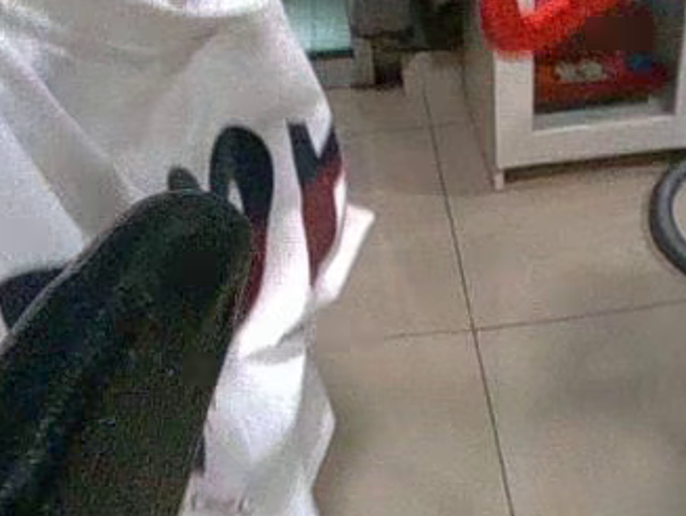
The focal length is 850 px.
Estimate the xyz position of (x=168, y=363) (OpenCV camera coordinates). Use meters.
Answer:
(-0.016, 0.010, 0.082)

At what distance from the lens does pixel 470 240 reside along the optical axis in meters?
1.180

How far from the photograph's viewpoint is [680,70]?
1.144 metres

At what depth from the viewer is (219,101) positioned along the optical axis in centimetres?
36.6

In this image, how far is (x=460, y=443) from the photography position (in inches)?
37.51

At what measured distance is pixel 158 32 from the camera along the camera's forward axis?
311 mm

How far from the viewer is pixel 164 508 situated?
0.085m

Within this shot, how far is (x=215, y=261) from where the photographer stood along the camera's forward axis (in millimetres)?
95

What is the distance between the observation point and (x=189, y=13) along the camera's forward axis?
0.315 metres

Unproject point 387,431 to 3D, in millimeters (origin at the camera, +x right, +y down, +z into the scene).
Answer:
(52, 193, 979)

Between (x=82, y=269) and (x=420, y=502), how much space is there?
2.871 ft

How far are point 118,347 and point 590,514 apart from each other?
88.2cm

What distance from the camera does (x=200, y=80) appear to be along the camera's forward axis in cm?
35.3

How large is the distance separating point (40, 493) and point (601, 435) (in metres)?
0.939

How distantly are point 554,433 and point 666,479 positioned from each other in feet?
0.415

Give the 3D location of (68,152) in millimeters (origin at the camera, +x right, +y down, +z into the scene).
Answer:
(-91, -36, 295)
